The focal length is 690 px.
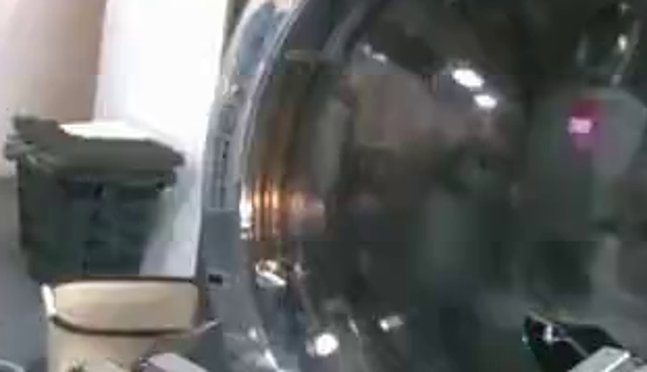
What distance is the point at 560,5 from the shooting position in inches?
17.79

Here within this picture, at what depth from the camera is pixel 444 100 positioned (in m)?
0.527

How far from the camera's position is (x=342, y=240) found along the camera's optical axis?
0.585 m

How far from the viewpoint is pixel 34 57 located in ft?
11.017

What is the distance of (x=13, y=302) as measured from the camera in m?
1.792

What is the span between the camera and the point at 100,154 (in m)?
1.804

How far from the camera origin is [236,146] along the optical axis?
571mm

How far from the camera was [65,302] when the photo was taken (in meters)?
1.196

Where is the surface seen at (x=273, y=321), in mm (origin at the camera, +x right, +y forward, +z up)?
(-40, 568, -110)

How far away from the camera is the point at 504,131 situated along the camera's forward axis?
49.8 cm

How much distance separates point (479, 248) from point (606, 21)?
7.23 inches

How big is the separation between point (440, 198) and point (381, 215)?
5.5cm

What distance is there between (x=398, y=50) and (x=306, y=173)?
130 mm

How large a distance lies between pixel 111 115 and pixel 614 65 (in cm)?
200.7

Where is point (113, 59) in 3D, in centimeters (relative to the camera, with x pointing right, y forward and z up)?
(-66.8, 220.9, 40.5)

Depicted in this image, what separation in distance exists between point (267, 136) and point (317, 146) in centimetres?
4.3

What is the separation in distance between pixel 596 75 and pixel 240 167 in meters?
0.283

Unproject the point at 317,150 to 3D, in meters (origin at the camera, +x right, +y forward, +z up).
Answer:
(-0.005, 0.585, 0.030)
